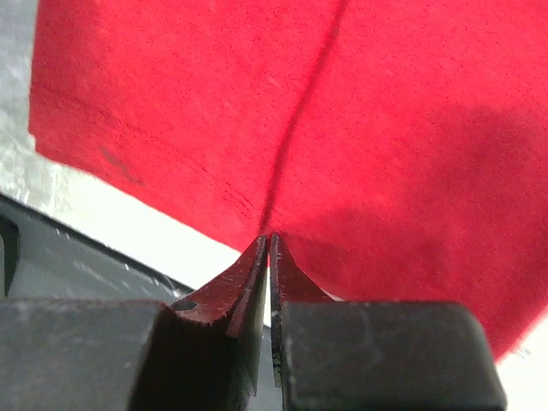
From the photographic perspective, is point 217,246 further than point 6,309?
Yes

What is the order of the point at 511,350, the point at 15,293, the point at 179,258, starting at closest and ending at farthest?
the point at 511,350
the point at 179,258
the point at 15,293

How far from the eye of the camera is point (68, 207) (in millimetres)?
190

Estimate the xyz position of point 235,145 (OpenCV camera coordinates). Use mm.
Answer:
(-20, -26, 150)

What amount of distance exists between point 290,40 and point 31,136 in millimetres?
148

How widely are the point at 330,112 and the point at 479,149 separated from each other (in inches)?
2.26

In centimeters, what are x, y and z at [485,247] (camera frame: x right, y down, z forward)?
(8.4, 1.8, 13.7)

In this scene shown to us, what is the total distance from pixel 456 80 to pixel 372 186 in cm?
4.9

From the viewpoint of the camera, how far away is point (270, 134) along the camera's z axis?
14.4cm

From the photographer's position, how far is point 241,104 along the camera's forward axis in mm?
142

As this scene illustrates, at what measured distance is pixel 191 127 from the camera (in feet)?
0.497

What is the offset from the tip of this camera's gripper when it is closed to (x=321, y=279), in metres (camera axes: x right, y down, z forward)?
(0.025, 0.018, 0.011)

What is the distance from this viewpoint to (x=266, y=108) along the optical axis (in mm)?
140

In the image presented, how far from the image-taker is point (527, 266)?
0.134m

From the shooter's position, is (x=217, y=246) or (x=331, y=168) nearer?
(x=331, y=168)

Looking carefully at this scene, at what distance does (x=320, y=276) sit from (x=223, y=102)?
0.296 feet

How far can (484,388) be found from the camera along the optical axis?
0.029 metres

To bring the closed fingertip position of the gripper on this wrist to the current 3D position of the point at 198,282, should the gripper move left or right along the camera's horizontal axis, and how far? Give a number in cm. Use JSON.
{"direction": "left", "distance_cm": 4.1}

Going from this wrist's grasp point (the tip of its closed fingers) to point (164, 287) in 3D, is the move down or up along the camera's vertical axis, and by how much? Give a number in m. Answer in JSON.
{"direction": "down", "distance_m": 0.029}

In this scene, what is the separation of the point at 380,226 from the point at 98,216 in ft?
0.494

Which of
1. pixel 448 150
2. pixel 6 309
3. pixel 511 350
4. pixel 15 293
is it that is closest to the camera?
pixel 6 309

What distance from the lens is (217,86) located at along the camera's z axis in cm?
14.2

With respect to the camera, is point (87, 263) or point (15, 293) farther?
point (15, 293)

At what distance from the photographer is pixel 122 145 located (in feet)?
0.534

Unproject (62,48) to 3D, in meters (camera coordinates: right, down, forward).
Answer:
(-0.100, -0.071, 0.152)

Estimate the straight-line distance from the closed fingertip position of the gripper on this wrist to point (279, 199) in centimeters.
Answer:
2.1

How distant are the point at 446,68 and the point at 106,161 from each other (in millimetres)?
157
